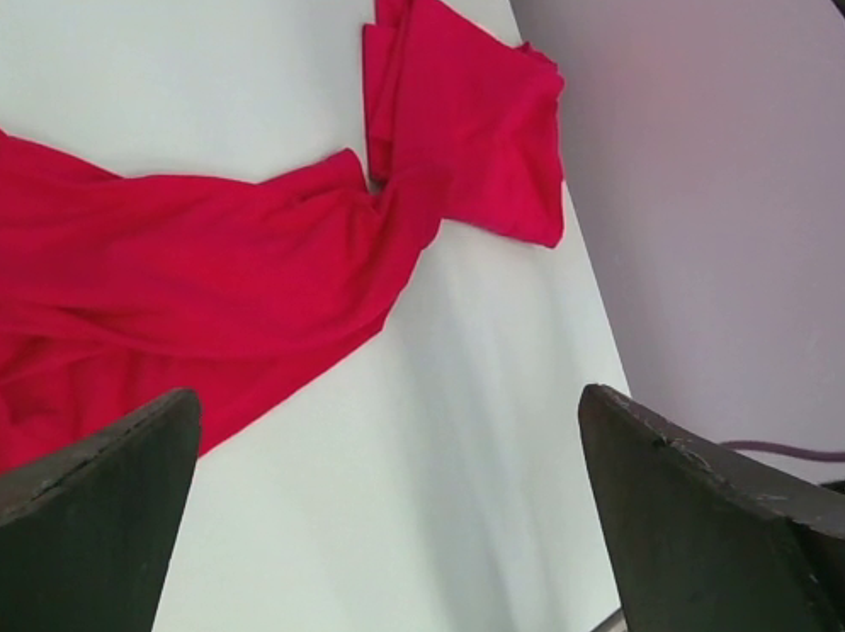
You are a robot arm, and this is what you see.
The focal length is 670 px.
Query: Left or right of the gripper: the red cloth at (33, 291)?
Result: Left.
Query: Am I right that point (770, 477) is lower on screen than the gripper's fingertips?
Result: Yes.
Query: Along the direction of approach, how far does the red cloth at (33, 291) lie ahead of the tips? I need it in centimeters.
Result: About 19.4 centimeters.
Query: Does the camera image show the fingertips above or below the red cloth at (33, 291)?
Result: Below.
